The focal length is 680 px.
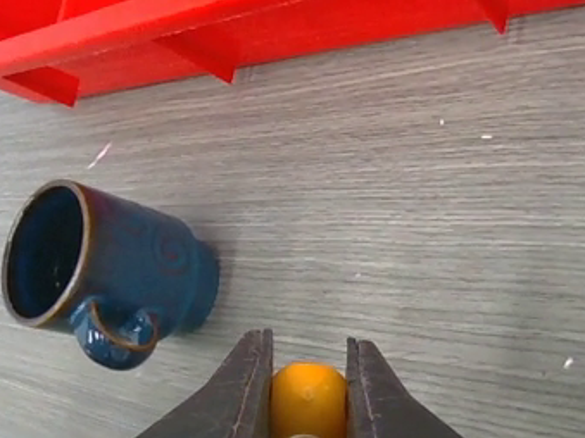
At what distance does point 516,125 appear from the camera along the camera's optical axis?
251mm

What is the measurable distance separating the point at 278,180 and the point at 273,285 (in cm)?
5.1

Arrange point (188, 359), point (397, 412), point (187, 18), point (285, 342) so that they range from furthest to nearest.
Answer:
1. point (188, 359)
2. point (285, 342)
3. point (187, 18)
4. point (397, 412)

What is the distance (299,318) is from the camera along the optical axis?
0.957 feet

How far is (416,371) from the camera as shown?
0.249 m

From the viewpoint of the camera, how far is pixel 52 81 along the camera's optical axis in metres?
0.415

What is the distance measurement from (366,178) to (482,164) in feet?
0.172

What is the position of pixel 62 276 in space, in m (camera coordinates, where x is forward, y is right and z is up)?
(0.321, -0.108, -0.028)

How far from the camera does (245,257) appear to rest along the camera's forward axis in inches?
12.65

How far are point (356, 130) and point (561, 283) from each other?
0.115 m

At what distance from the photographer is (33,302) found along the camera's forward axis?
30.2 cm

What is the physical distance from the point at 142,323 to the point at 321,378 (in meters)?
0.174

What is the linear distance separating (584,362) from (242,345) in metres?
0.131

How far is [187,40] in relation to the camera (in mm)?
313

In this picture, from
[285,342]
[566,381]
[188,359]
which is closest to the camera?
[566,381]

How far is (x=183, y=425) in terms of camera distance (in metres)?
0.091

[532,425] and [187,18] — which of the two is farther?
[187,18]

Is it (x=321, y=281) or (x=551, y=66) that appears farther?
(x=321, y=281)

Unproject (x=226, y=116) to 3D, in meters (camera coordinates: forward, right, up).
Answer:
(0.357, -0.034, 0.053)

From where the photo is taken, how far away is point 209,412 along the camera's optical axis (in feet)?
0.313

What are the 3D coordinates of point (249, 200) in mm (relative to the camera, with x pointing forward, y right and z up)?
(330, -21, 8)

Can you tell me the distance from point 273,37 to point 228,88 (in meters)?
0.061

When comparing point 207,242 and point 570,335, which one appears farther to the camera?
point 207,242
